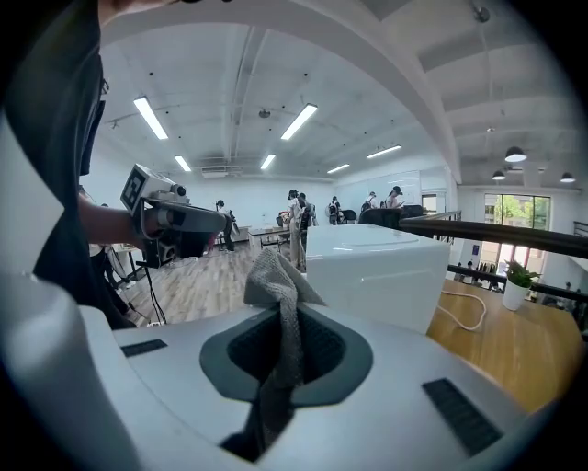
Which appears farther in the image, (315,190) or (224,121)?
(315,190)

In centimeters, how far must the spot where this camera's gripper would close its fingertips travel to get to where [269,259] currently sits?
3.5

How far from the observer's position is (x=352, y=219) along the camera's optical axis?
1850mm

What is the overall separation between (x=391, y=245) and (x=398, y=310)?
5.28 inches

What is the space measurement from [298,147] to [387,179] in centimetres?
337.0

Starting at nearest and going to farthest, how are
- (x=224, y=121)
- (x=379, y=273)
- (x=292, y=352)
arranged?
(x=292, y=352)
(x=379, y=273)
(x=224, y=121)

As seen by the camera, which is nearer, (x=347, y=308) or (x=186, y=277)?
(x=347, y=308)

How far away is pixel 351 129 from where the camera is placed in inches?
135.40

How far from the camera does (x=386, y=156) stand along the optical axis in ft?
13.109

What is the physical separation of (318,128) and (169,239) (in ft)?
15.011

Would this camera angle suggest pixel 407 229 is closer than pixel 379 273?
No

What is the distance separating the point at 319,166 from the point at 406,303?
6.470 metres

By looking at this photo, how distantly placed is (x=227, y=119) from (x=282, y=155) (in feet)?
9.497

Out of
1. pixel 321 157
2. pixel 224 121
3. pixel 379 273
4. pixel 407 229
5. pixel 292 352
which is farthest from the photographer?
pixel 321 157

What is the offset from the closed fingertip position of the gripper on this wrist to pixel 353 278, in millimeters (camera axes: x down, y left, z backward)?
(22, -108, -113)

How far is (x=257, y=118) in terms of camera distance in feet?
9.315

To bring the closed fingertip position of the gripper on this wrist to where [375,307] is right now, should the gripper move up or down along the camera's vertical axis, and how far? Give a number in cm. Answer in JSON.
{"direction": "down", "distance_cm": 8.6}

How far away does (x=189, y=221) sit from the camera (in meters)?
0.155

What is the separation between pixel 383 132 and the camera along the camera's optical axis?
335.4cm

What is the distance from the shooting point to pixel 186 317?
51.06 inches

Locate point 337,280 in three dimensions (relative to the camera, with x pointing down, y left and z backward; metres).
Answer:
(0.078, -0.074, -0.223)

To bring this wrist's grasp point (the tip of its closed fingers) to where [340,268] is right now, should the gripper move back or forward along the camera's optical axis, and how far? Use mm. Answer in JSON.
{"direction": "forward", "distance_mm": 113}

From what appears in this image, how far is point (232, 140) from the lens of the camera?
3.443m

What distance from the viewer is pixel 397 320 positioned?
223 mm

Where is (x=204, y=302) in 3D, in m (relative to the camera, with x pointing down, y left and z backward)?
(0.966, 1.265, -1.661)

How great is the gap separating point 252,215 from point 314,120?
3877 mm

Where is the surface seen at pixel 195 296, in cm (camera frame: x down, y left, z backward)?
(96.4, 151.5, -177.6)
